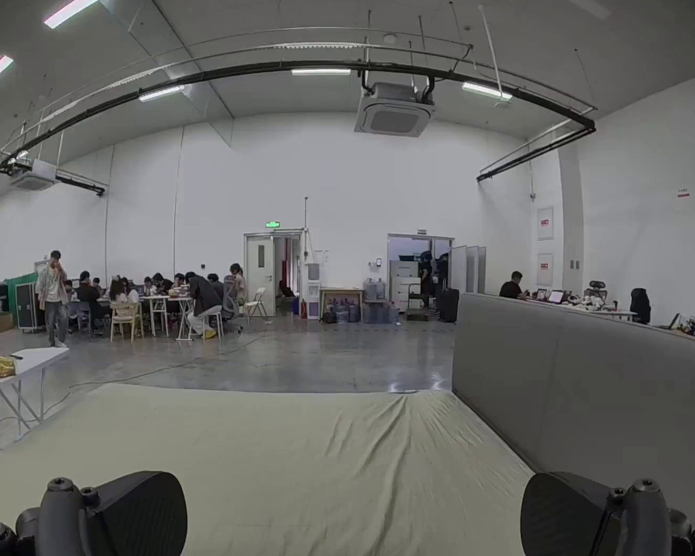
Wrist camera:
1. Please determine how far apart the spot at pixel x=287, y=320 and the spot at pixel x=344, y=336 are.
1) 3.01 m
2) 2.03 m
2
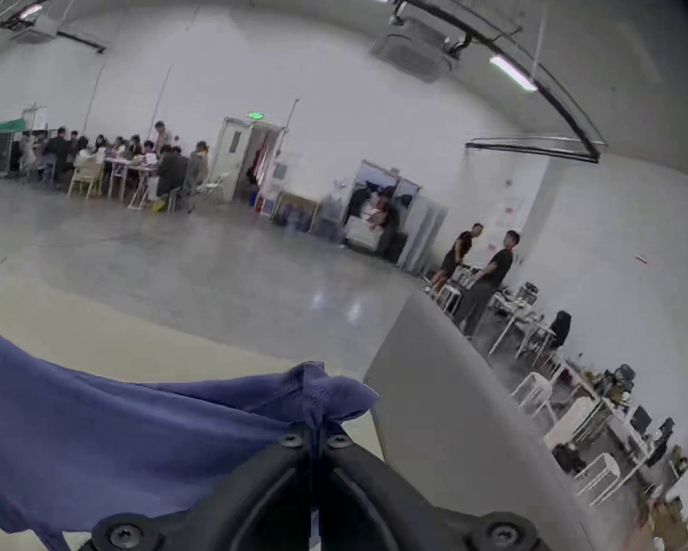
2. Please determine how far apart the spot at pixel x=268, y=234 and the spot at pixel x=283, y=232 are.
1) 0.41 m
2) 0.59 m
2
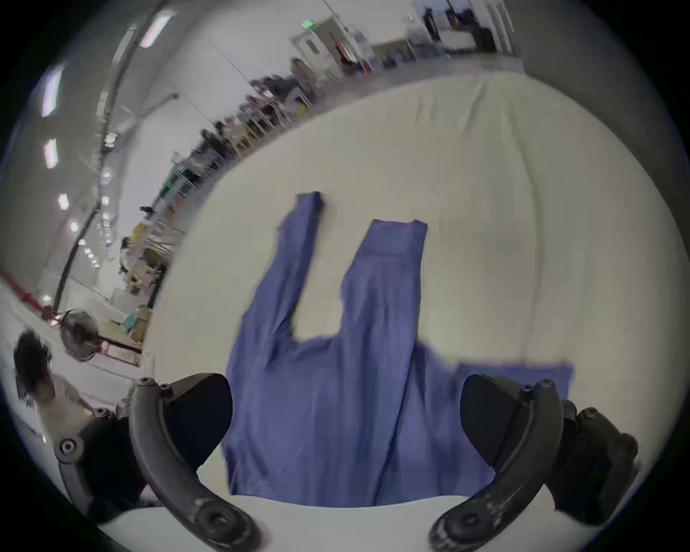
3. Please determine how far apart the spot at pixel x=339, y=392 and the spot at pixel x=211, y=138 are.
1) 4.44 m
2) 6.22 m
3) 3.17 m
2
